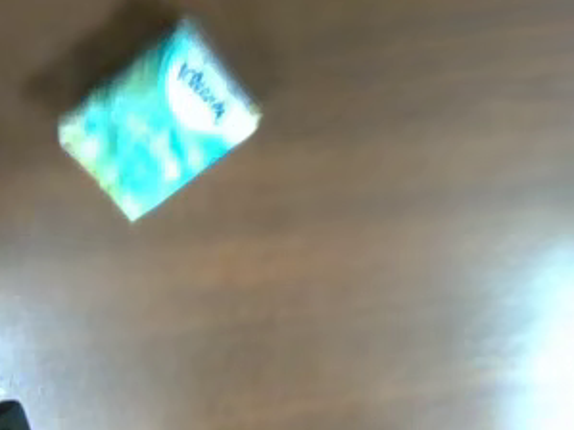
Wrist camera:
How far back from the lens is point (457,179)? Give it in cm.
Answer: Around 31.5 cm.
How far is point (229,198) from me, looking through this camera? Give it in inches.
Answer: I'd say 12.5 in.
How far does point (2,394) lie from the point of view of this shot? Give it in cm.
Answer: The camera is 36.0 cm from point (2,394).
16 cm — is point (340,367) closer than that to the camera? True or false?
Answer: False
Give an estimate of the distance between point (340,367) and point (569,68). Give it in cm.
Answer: The distance is about 20.4 cm.
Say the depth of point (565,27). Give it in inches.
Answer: About 11.3 in from the camera.
